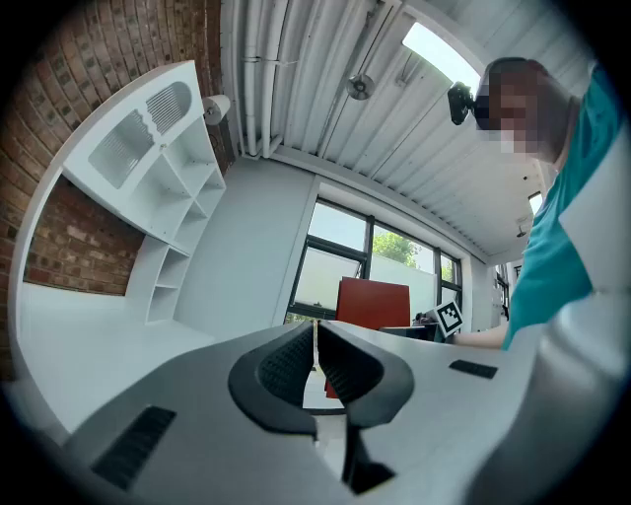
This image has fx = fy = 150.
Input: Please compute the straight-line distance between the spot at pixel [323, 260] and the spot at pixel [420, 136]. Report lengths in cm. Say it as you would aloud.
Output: one hundred eighty-eight centimetres
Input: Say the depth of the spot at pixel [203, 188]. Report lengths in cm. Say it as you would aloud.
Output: one hundred seven centimetres
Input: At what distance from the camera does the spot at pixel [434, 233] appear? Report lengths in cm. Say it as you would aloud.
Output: two hundred twenty-five centimetres
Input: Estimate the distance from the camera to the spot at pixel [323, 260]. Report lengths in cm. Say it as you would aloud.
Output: one hundred ninety-five centimetres
